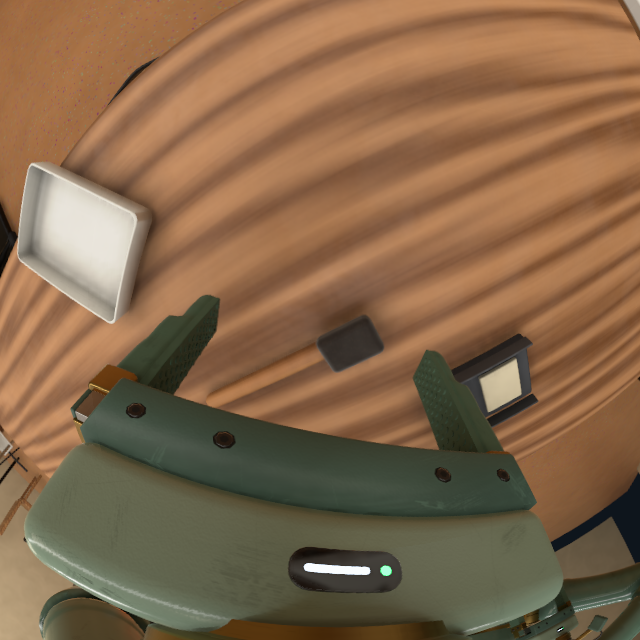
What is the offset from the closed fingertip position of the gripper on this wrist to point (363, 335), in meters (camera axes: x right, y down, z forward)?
(0.035, 0.002, 0.090)

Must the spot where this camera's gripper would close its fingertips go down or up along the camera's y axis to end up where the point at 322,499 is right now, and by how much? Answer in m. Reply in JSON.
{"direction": "down", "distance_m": 0.023}

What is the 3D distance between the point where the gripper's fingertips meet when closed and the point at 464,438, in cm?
8.4

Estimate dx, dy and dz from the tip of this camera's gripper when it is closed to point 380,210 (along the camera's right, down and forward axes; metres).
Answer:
(0.049, -0.101, 0.076)

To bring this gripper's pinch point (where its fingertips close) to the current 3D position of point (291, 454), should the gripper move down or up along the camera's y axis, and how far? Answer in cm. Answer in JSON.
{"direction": "down", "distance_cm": 1.7}

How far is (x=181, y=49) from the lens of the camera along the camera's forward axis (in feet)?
0.534

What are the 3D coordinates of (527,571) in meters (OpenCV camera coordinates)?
(0.043, 0.052, 0.034)

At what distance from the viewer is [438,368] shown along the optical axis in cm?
13.6

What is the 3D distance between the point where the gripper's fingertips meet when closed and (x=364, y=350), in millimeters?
104

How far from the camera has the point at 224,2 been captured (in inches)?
23.28

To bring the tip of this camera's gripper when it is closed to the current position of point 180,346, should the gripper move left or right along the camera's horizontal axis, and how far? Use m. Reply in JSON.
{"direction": "left", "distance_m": 0.053}

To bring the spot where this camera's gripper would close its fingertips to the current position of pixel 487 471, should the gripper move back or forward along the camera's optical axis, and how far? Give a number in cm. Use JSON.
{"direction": "back", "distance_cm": 9.0}

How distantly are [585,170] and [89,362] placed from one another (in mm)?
633

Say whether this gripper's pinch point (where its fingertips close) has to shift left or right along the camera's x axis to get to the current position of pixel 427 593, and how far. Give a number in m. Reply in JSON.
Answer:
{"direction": "right", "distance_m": 0.017}

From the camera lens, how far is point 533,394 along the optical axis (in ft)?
0.948

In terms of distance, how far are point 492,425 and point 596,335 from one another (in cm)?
19.6

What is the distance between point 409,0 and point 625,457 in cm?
415.5

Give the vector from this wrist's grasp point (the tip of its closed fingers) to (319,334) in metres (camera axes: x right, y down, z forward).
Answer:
(-0.002, 0.003, 0.127)

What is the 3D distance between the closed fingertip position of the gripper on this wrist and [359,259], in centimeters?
11.8

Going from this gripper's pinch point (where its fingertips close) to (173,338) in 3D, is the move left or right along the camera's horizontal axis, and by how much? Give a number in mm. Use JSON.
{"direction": "left", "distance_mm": 56}
